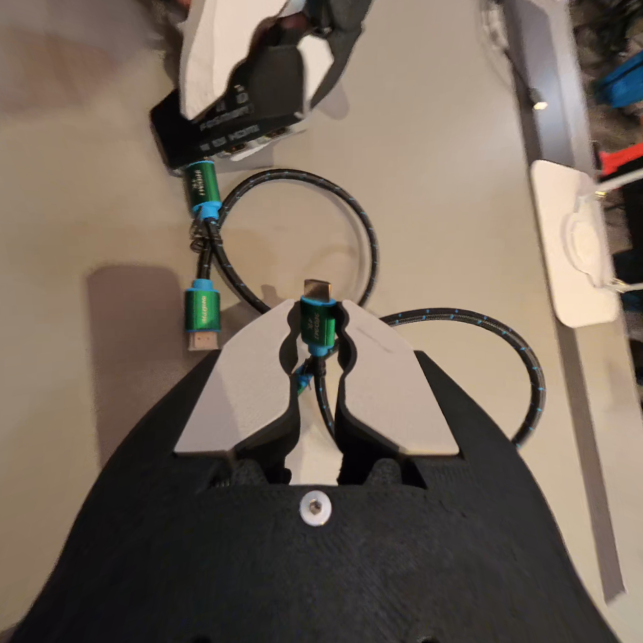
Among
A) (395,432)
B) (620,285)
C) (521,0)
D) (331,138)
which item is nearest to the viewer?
(395,432)

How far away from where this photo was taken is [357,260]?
23.2 centimetres

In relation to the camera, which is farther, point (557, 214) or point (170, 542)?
point (557, 214)

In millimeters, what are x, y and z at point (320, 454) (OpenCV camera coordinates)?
(0, 98, 199)

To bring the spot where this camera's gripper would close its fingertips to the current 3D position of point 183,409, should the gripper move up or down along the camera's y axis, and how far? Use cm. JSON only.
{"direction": "down", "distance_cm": 3.2}

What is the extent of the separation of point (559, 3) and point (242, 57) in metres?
0.655

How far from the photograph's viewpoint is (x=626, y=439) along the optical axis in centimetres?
38.4

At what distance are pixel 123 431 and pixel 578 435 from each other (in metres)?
0.478

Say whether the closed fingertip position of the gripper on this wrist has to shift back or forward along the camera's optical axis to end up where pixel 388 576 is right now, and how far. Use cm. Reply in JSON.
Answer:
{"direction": "back", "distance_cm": 10.3}

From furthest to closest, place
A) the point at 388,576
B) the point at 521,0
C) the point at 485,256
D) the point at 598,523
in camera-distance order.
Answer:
the point at 521,0, the point at 598,523, the point at 485,256, the point at 388,576

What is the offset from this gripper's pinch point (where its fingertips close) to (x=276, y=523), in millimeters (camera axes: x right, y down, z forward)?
(-7, 44, -97)

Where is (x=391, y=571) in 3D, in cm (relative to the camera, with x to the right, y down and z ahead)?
(1.1, 3.9, 4.2)

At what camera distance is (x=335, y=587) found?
0.041 meters

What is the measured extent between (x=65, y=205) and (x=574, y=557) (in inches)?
22.34

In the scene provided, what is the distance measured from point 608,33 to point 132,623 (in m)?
4.982

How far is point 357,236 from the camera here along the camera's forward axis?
23.4 cm

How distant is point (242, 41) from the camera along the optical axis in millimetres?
138

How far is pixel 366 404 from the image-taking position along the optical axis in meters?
0.075

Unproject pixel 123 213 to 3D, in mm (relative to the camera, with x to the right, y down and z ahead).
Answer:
(-121, -66, 165)

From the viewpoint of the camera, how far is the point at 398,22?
283mm

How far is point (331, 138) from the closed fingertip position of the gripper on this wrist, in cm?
17.5

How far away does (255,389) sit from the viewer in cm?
7.9

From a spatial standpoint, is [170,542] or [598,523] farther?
[598,523]

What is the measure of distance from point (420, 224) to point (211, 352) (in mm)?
243

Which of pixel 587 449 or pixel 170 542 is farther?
pixel 587 449

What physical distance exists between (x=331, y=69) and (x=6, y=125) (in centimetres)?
19.3

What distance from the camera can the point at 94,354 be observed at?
0.152m
